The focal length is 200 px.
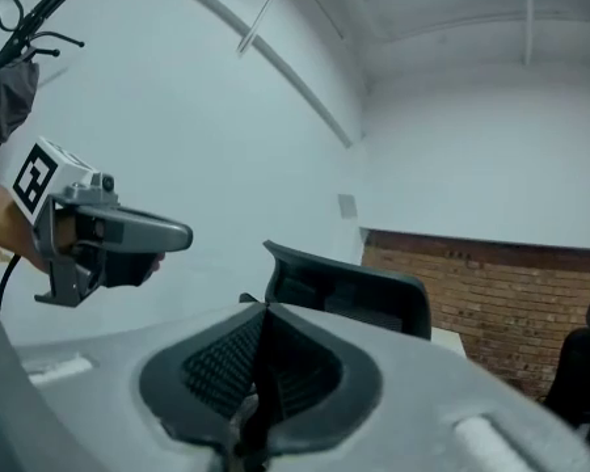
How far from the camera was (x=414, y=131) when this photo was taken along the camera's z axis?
5.434 ft

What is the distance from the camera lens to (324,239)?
1.729m

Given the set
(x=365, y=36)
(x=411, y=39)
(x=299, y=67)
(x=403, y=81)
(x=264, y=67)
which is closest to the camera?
(x=264, y=67)

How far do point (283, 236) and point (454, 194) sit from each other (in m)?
1.432

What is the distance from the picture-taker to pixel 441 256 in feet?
4.935

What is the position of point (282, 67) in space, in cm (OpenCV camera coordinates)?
(-5.3, -109.7, 102.0)

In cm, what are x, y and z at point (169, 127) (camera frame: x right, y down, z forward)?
(-53.4, -45.3, 66.5)

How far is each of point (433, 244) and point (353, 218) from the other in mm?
736

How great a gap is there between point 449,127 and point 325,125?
118.9 cm

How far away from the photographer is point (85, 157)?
1.479ft

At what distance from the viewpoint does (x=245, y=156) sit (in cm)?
99.0

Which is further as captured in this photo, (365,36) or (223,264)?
(365,36)

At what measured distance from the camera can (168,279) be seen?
0.787m

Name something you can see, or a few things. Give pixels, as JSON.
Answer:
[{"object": "coat rack", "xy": [49, 0]}]

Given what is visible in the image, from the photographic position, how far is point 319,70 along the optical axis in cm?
126.4

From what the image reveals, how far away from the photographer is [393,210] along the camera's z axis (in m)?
1.703

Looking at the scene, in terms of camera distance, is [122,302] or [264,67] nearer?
[122,302]

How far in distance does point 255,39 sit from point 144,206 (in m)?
1.129
